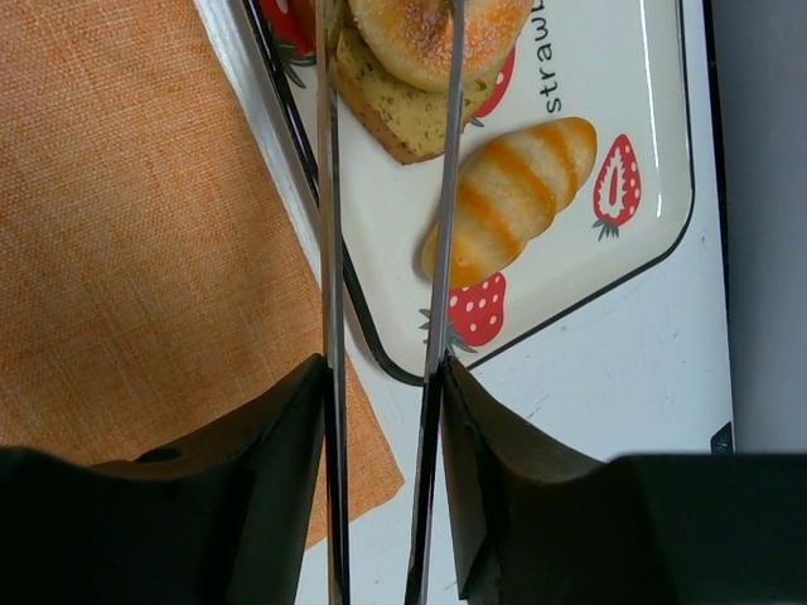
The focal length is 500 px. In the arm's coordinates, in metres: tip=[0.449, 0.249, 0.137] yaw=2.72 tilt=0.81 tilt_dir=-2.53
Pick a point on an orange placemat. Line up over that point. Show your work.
Orange placemat: pixel (160, 295)
Where the gripper would land: (290, 304)
Gap right in the picture ~ -0.056 m
Gap up in the picture ~ 0.008 m
Picture right, in the arm's axes = (cos(yaw), sin(yaw)) = (cos(2.72), sin(2.72)) = (-0.912, 0.409)
Picture up, in the arm's axes = (-sin(yaw), cos(yaw)) = (-0.409, -0.912)
Move = gap right * picture right + gap up * picture up = -0.056 * (-0.912, 0.409) + 0.008 * (-0.409, -0.912) = (0.048, -0.030) m
Goal = tip + move = (0.449, 0.249) + (0.048, -0.030) = (0.497, 0.219) m
Distance to move = sqrt(0.048**2 + (-0.030)**2) = 0.057 m
Lined up before moving (within 0.02 m)? 0.057 >= 0.02, so no
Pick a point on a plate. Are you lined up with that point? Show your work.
Plate: pixel (598, 62)
Where the gripper would land: (290, 304)
Gap right in the picture ~ 0.200 m
Gap up in the picture ~ 0.135 m
Picture right, in the arm's axes = (cos(yaw), sin(yaw)) = (cos(2.72), sin(2.72)) = (-0.912, 0.409)
Picture up, in the arm's axes = (-sin(yaw), cos(yaw)) = (-0.409, -0.912)
Move = gap right * picture right + gap up * picture up = 0.200 * (-0.912, 0.409) + 0.135 * (-0.409, -0.912) = (-0.238, -0.041) m
Goal = tip + move = (0.449, 0.249) + (-0.238, -0.041) = (0.211, 0.208) m
Distance to move = sqrt((-0.238)**2 + (-0.041)**2) = 0.242 m
Lined up (within 0.02 m)? 0.242 >= 0.02, so no
